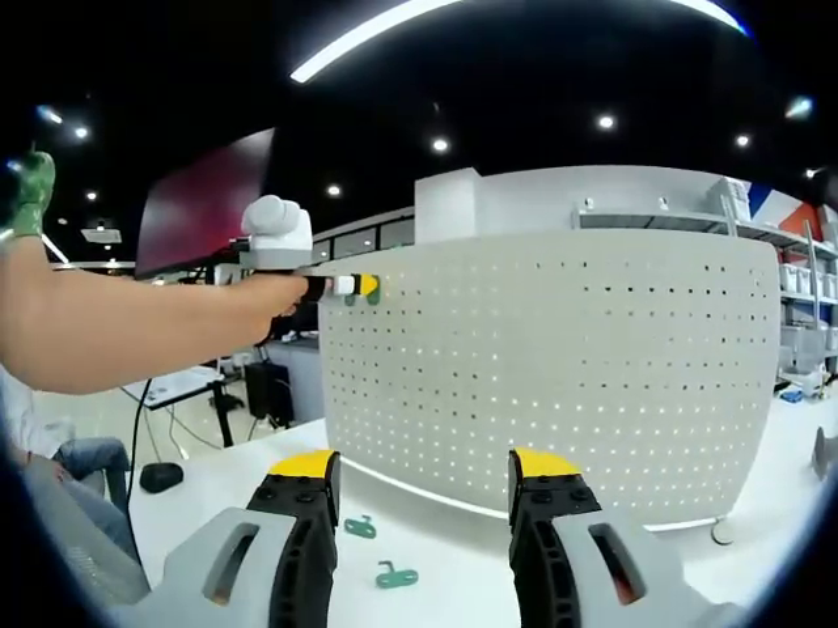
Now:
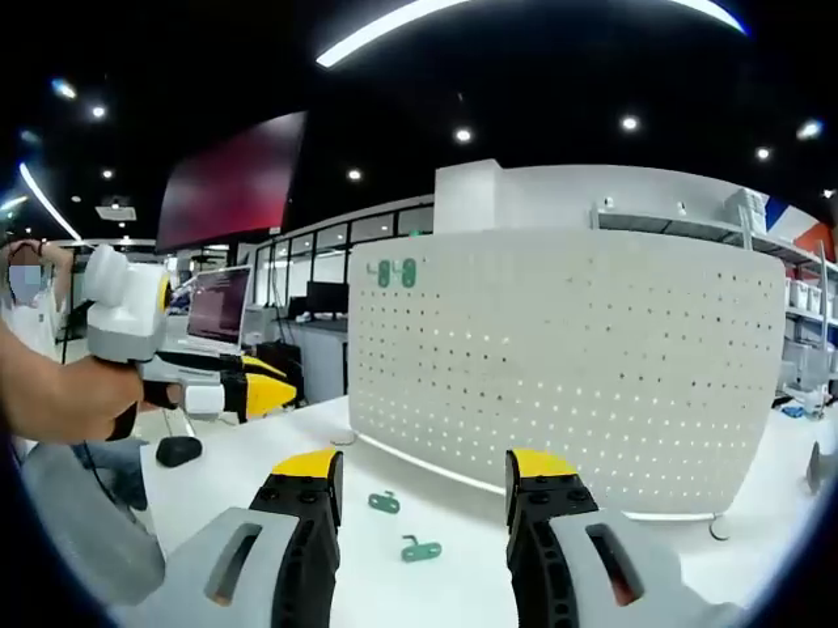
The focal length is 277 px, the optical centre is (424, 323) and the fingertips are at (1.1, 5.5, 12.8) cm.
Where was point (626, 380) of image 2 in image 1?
[617, 388]
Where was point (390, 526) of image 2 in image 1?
[366, 552]
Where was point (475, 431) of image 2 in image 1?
[454, 451]
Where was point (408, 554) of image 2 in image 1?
[383, 581]
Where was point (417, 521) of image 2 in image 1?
[393, 547]
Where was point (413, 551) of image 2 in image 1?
[388, 578]
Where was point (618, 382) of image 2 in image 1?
[609, 392]
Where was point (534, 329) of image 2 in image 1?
[518, 339]
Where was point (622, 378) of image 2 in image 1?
[613, 387]
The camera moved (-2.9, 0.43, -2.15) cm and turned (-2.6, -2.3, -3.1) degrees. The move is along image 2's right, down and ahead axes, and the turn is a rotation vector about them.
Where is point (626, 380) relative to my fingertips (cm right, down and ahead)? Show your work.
Match in image 1: (617, 388)
Lens distortion: too large to triangulate
Estimated depth: about 25.3 cm
Right of the camera: about 23.5 cm
Down from the camera: about 6.6 cm
From the fingertips = (right, down, depth) - fingertips = (23.5, 6.6, 25.3) - (1.1, 5.5, 12.8) = (22.4, 1.1, 12.5) cm
Between the fingers? no
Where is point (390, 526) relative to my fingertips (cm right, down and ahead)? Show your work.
Match in image 1: (366, 552)
Lens distortion: too large to triangulate
Estimated depth: about 27.2 cm
Right of the camera: about -4.1 cm
Down from the camera: about 25.0 cm
From the fingertips = (right, down, depth) - fingertips = (-4.1, 25.0, 27.2) - (1.1, 5.5, 12.8) = (-5.2, 19.5, 14.4) cm
Between the fingers? no
